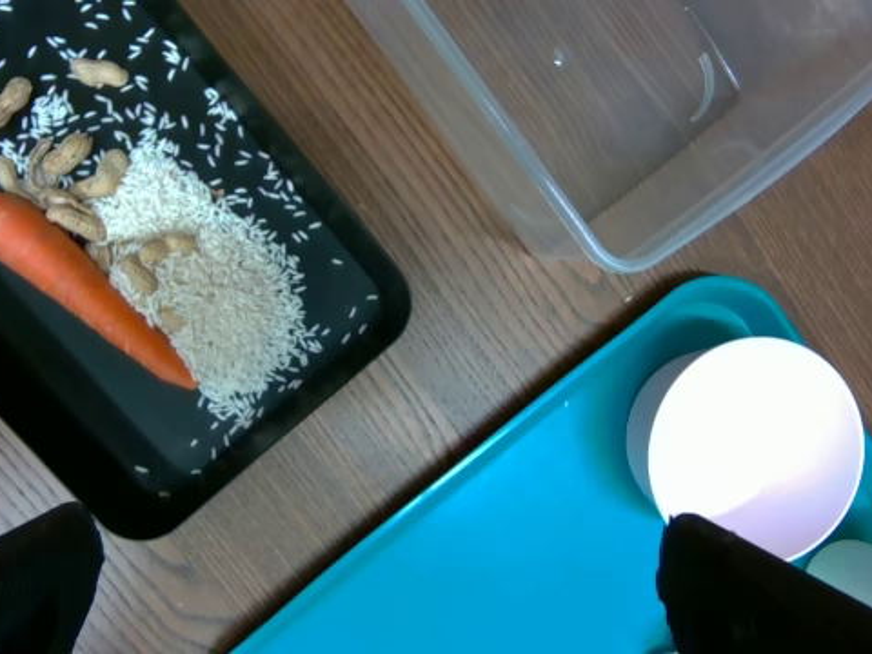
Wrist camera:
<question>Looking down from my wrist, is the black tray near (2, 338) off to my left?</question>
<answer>Yes</answer>
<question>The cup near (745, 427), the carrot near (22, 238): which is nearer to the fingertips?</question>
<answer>The carrot</answer>
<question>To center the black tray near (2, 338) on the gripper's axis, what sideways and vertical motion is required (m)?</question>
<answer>0.196 metres to the left; 0.066 metres down</answer>
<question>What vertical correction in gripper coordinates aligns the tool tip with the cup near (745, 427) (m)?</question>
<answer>0.125 metres down</answer>
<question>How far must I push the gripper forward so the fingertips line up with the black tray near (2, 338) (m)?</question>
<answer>About 0.198 metres</answer>
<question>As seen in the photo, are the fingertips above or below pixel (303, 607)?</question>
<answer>Above</answer>
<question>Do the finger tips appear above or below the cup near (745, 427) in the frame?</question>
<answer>Below</answer>
